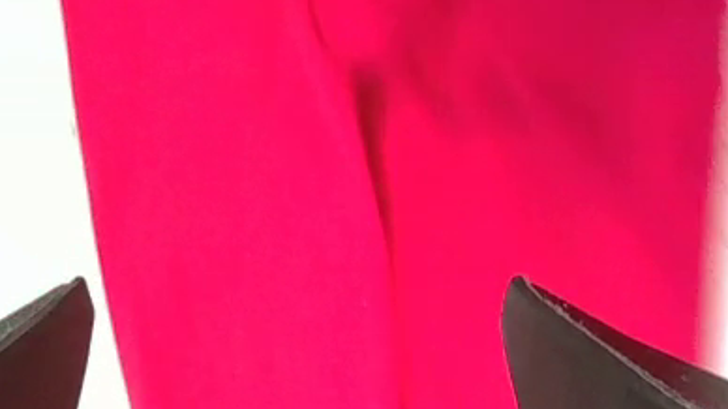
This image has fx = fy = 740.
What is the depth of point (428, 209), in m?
0.242
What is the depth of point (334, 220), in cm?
25.8
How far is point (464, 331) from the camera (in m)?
0.245
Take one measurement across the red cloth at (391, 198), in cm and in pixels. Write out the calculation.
Real size ≈ 22.7 cm
Edges: (92, 198), (706, 198)
Size in the image = 706 − 92 = 614 px
